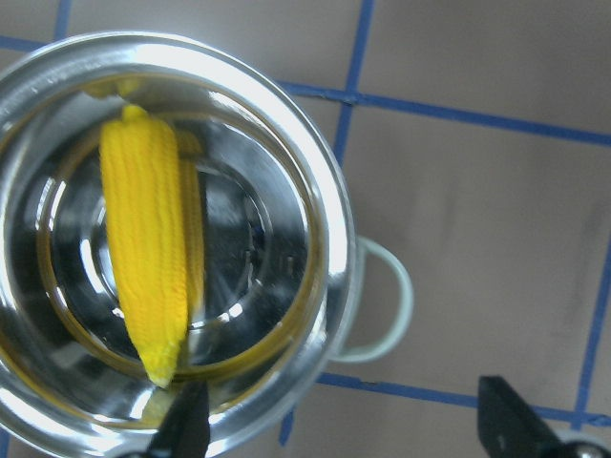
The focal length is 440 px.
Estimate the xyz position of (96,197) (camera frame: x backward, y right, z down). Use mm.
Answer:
(-330, -156, -25)

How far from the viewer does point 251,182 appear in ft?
1.10

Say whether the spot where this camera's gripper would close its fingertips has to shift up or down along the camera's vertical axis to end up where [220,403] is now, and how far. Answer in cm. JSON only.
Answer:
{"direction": "down", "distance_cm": 4.3}

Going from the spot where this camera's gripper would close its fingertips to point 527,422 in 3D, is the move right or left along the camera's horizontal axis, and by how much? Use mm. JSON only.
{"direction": "right", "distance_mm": 46}

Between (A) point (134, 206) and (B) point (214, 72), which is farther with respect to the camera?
(A) point (134, 206)

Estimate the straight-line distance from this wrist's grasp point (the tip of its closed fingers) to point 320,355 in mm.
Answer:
89

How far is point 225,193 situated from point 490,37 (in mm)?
249

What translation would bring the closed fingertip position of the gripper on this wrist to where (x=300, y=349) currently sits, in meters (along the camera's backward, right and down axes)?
(-0.091, -0.016, 0.010)

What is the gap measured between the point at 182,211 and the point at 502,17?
0.976 feet

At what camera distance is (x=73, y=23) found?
14.22 inches

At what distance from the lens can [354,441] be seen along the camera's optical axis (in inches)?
14.95

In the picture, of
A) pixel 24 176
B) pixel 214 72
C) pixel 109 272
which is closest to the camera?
pixel 214 72

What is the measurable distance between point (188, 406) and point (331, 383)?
10.49 inches

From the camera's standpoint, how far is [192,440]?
12.6 centimetres

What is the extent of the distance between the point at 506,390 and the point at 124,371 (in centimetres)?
26.1

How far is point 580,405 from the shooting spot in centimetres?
37.7

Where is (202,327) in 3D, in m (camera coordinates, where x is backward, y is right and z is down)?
(-0.340, -0.080, 0.075)

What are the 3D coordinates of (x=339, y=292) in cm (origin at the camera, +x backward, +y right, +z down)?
(-24.7, 1.8, 3.5)

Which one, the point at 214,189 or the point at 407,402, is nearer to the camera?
the point at 214,189

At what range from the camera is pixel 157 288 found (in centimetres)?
28.6

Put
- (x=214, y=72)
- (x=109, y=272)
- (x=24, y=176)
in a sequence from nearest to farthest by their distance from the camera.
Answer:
(x=214, y=72) → (x=24, y=176) → (x=109, y=272)

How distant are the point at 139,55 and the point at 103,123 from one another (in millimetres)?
66

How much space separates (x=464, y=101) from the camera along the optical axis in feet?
1.19

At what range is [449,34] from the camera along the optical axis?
14.19 inches

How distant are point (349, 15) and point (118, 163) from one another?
0.22 m

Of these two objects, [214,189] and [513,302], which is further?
[513,302]

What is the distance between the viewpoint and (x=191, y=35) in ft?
1.19
